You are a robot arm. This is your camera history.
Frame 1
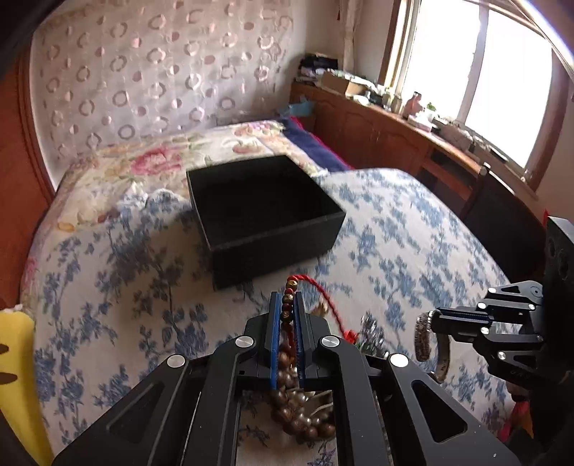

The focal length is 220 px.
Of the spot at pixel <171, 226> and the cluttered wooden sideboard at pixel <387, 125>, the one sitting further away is the cluttered wooden sideboard at pixel <387, 125>.
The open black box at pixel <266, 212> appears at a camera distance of 10.2 inches.
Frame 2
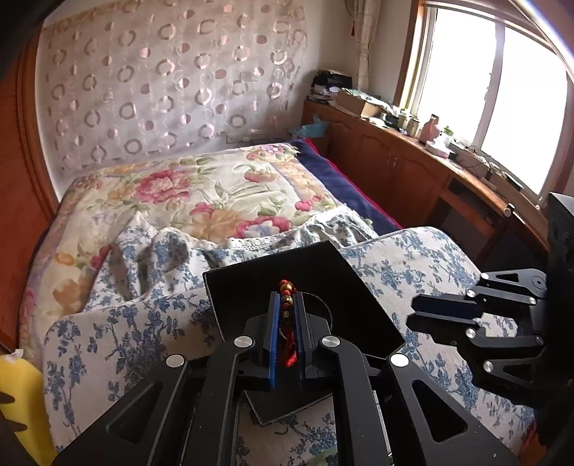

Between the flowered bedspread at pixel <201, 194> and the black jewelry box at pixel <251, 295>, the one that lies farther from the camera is the flowered bedspread.
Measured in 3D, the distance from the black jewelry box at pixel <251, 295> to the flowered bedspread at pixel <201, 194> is 29.0 inches.
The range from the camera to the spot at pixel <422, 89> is 49.5 inches.
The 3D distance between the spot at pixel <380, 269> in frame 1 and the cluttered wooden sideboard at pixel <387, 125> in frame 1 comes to 53.2 inches.
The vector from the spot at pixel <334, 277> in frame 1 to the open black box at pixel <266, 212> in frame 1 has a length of 4.3 inches.
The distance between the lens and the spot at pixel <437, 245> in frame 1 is 10.9 inches.
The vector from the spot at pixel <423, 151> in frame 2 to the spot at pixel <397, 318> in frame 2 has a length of 48.9 inches.
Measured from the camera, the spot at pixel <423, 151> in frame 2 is 41.1 inches away.
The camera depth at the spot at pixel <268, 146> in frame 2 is 48.5 inches.
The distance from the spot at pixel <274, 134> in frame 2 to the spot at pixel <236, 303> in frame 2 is 79.7 inches.
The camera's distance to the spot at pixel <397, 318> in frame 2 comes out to 8.8 inches.
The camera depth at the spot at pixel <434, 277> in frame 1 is 9.1 inches.
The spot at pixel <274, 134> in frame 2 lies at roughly 75.1 inches from the camera.
